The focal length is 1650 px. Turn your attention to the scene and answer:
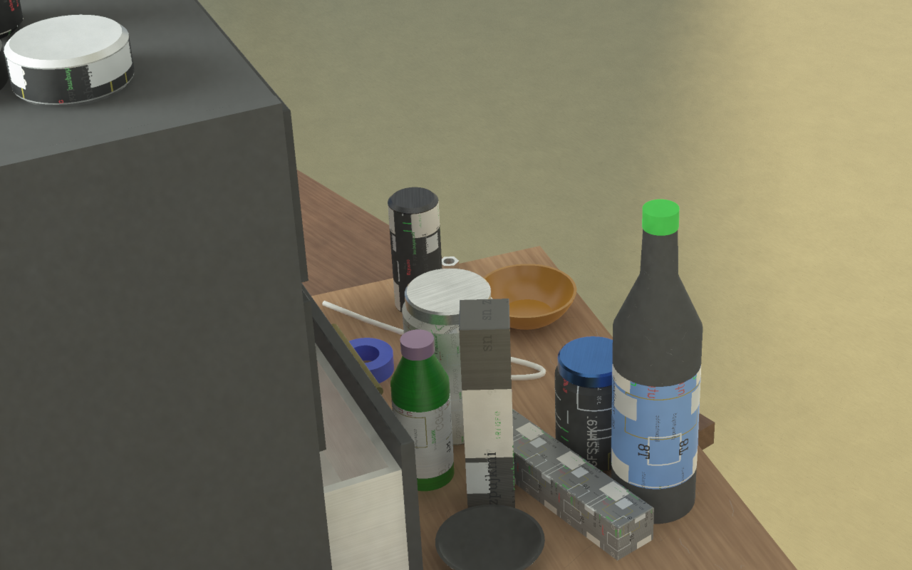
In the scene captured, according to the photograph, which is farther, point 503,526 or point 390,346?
point 390,346

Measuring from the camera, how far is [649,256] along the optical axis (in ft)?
4.431

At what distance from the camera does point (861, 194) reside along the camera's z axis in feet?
11.258

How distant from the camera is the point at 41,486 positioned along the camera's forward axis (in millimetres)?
1181

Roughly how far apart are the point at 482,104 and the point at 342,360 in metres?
2.490

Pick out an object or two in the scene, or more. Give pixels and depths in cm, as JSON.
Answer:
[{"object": "jar", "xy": [585, 399], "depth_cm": 148.1}, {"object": "bowl", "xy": [489, 539], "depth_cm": 145.4}]

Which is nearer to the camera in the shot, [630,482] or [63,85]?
[63,85]

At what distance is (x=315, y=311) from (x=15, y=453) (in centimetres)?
39.9

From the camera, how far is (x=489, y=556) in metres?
1.435

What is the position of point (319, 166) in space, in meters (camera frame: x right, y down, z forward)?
(-0.301, -0.262, 3.640)

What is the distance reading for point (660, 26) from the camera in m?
4.207

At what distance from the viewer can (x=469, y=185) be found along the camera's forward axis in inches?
139.22

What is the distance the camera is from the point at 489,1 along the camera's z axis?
4393 millimetres

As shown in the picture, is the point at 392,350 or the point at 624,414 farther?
the point at 392,350

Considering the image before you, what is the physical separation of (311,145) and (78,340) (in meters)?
2.615

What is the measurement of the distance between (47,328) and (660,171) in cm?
255.1

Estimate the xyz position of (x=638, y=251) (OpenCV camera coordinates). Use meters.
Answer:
(0.363, -0.066, 3.275)

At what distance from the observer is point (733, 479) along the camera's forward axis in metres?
2.664
